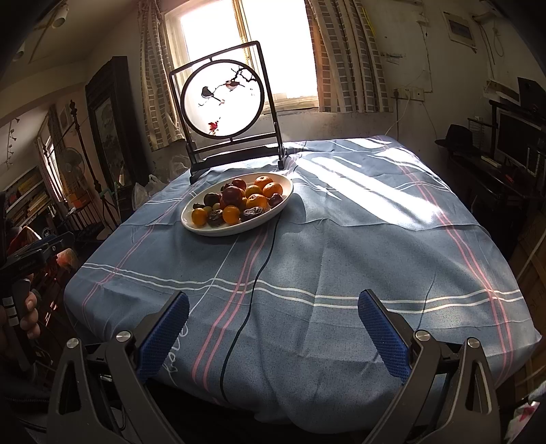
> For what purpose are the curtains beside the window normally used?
Curtains are normally used to block or soften light and to provide privacy.
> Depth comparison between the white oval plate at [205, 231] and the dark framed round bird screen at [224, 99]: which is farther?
dark framed round bird screen
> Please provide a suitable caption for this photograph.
A dish of assorted fruit rests beside a decorative round screen on a cloth-covered table in a sunlit room.
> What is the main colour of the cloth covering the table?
The cloth is mainly greyish blue.
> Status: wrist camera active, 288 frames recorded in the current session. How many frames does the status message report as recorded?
The status message reports 288 frames recorded.
